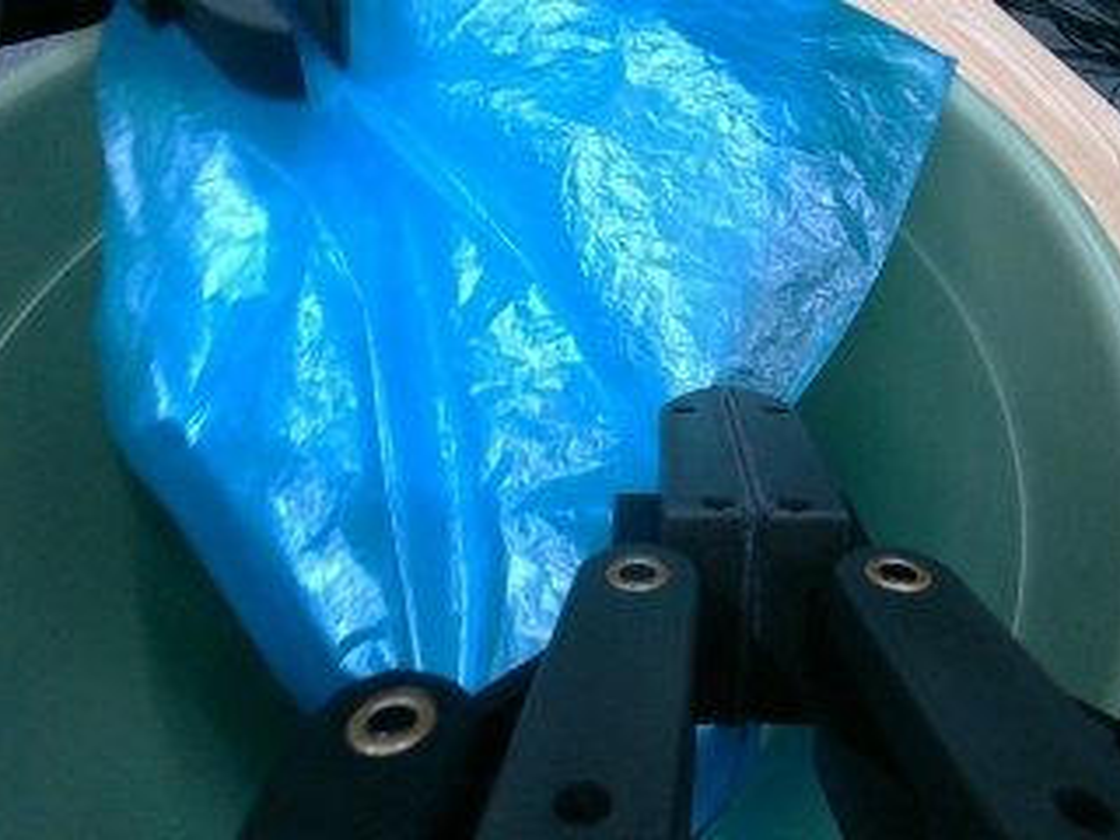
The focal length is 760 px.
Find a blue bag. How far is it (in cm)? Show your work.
Location: (551, 229)
Endpoints: (103, 355), (827, 355)
Span in pixels = 827 - 103 = 724 px
Physical span ≈ 12.6 cm
Distance = focal length × physical span / span in pixels = 760 × 12.6 / 724 = 13.2 cm
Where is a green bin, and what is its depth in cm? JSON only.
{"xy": [103, 722], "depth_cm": 14.7}
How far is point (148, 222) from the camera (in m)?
0.141
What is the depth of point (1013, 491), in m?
0.134
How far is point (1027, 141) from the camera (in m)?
0.133
